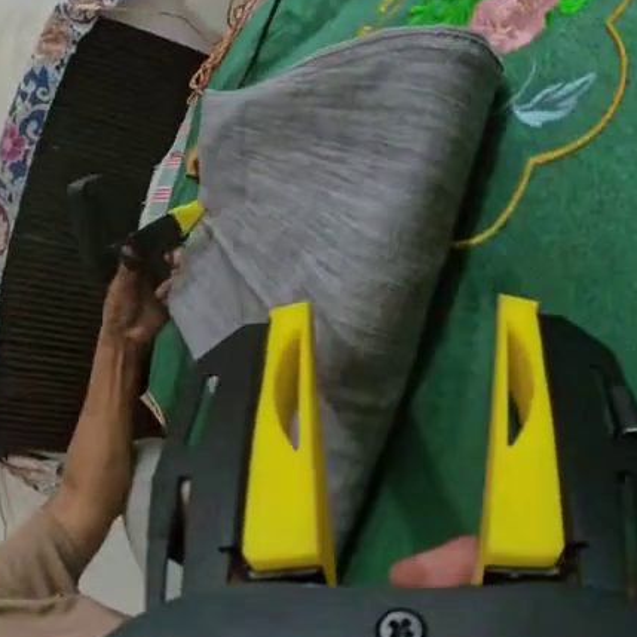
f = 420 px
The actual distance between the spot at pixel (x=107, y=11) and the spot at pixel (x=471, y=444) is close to 1.542 meters.
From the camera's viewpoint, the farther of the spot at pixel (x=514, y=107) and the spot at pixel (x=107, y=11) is the spot at pixel (x=107, y=11).
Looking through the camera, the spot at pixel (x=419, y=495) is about 0.199 meters away.
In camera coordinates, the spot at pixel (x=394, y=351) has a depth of 0.188 meters.
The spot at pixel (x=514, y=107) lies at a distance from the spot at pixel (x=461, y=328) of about 0.115 meters.
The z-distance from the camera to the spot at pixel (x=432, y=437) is 0.198 meters.
